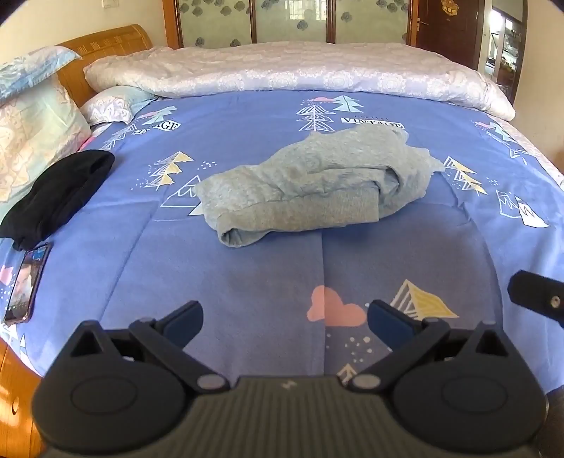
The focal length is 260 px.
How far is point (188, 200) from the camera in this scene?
40.8cm

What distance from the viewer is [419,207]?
1.244 ft

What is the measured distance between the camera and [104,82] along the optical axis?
0.823 meters

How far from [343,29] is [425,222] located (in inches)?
83.83

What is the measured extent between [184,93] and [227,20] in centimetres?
147.6

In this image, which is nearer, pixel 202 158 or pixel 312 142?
pixel 312 142

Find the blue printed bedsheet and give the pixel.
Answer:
[247, 275]

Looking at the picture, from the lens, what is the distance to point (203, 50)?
4.020 feet

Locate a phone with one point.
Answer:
[26, 282]

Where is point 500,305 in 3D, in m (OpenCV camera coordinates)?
(0.270, 0.080, 0.248)

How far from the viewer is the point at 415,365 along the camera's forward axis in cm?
6.6

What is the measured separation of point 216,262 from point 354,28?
226.7 cm

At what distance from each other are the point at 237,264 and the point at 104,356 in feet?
0.833

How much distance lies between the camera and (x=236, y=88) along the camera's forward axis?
2.716 feet

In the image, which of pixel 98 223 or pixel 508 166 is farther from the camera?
pixel 508 166

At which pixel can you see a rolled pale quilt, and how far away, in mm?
(300, 70), 791 mm

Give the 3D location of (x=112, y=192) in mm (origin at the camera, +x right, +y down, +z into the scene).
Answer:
(-362, -103, 447)

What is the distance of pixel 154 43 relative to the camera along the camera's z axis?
143.9 centimetres

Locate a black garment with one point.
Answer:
(56, 197)

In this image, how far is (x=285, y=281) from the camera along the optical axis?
0.959 feet

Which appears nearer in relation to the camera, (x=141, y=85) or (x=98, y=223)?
(x=98, y=223)
